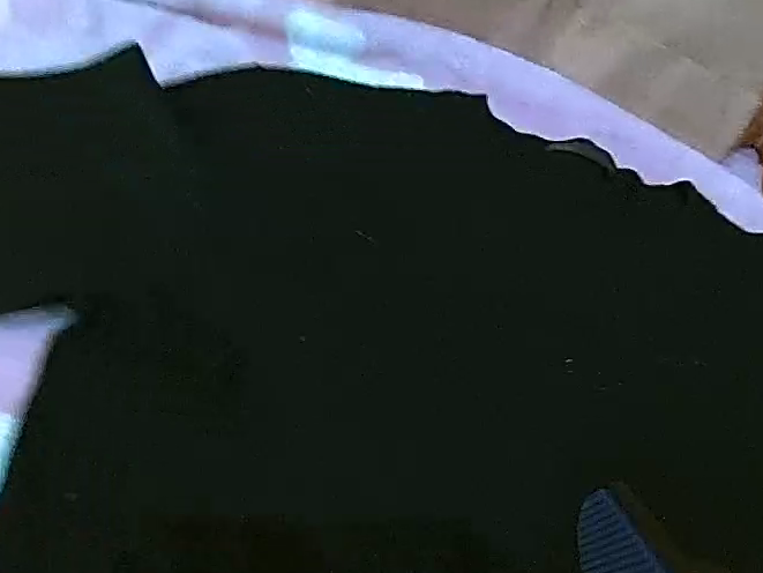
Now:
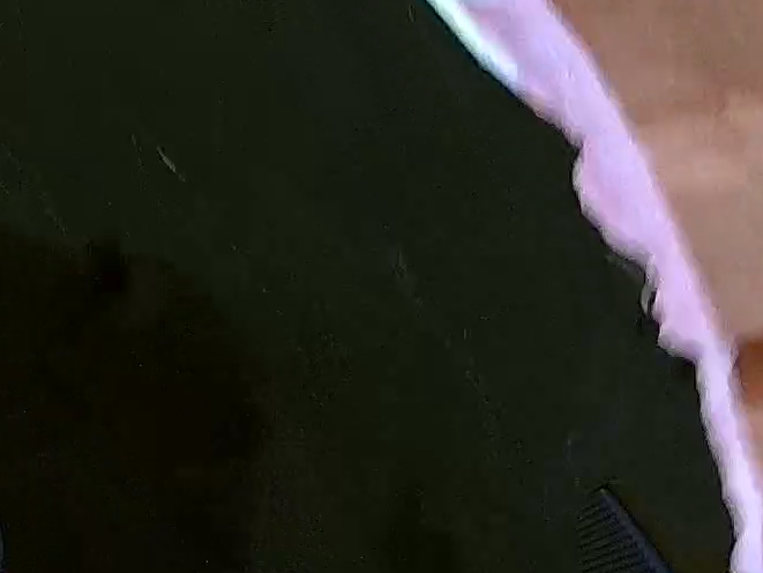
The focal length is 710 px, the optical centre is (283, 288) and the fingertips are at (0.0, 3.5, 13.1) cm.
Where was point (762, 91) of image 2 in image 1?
out of view
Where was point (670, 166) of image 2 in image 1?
[573, 63]
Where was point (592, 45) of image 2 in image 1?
[455, 25]
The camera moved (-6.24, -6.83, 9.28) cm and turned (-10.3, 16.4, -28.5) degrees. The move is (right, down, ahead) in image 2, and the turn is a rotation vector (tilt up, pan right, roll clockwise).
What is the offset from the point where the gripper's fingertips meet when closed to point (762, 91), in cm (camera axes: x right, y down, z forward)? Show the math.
In image 1: out of view, so can't triangulate
Depth ≈ 24.7 cm
Right of the camera ≈ 20.7 cm
Down from the camera ≈ -8.5 cm
From the fingertips = (right, down, depth) - fingertips = (20.7, -8.5, 24.7) - (0.0, 3.5, 13.1) = (20.7, -12.0, 11.6) cm
Between the fingers? no
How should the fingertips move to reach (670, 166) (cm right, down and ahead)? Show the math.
In image 1: (573, 63)
Lens distortion: noticeable, but triangulation still works here
Without the rotation = (573, 63) rotated by (10.3, -16.4, 28.5) degrees = (470, 62)
Disparity in x = 470 - 670 = -200 px
Pixels from centre = 470 - 283 = 187 px
Depth = (focal length · move right - pixels from centre · move ahead) / disparity = (710 · (-6.24) - 187 · 9.28) / (-200) = (-4430.4 - 1735.36) / (-200) = -6165.76 / (-200) = 30.8 cm
Right of the camera ≈ 19.0 cm
Down from the camera ≈ -6.0 cm
From the fingertips = (right, down, depth) - fingertips = (19.0, -6.0, 30.8) - (0.0, 3.5, 13.1) = (19.0, -9.5, 17.7) cm
Between the fingers? no
